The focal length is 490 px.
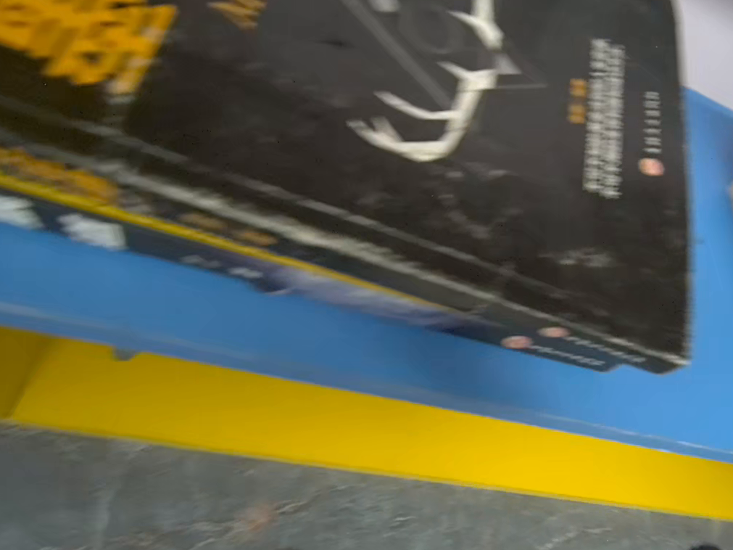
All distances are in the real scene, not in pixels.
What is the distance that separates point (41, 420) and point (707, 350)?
0.289 m

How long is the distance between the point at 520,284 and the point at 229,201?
0.231ft

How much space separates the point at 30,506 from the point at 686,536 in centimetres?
36.4

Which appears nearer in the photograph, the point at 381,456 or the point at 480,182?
the point at 480,182

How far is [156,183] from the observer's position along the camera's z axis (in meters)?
0.114

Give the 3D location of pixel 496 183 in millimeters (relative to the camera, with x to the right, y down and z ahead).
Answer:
(37, -24, 133)

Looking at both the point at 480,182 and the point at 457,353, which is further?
the point at 457,353

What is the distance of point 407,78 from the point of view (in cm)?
13.8

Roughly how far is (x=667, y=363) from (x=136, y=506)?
0.779ft

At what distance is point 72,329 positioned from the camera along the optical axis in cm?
14.3

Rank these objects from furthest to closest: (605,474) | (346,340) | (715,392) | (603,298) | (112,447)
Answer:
1. (605,474)
2. (112,447)
3. (715,392)
4. (346,340)
5. (603,298)

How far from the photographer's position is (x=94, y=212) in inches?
5.14

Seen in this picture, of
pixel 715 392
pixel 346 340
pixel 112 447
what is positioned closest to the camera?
pixel 346 340

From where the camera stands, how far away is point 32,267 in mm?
142

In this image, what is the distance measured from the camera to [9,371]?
0.245 metres

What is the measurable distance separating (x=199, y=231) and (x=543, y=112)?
0.101m

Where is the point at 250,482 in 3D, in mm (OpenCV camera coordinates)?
(-55, 98, 261)

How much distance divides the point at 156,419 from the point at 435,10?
21.0 cm

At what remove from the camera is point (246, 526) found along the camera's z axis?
9.93 inches

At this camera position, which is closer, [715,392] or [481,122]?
[481,122]

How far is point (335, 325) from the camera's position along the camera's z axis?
0.491 feet

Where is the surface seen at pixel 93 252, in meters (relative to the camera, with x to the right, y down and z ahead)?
(-0.066, -0.005, 0.145)

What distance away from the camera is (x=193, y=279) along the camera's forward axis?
5.79 inches
